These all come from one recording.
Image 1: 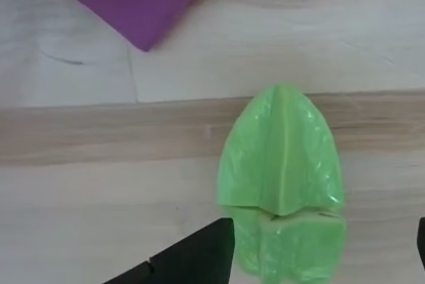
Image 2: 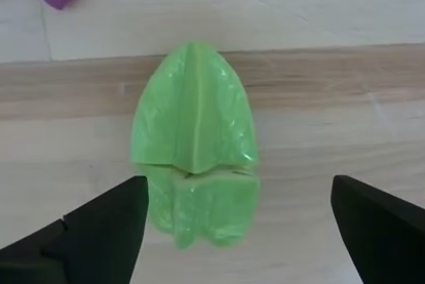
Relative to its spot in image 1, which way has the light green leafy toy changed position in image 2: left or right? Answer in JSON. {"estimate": "left"}
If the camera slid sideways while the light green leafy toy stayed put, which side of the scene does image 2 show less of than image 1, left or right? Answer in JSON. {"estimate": "left"}
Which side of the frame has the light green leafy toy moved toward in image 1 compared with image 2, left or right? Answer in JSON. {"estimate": "right"}
